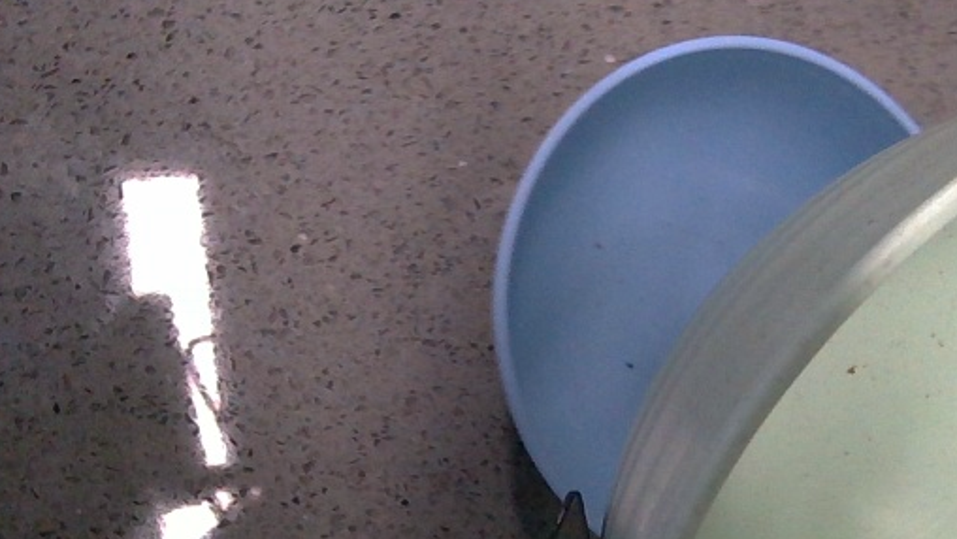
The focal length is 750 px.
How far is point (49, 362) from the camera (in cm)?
19.1
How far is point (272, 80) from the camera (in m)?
0.206
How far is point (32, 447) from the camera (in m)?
0.189
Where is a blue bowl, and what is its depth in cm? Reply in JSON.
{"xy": [707, 138], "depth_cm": 20.4}
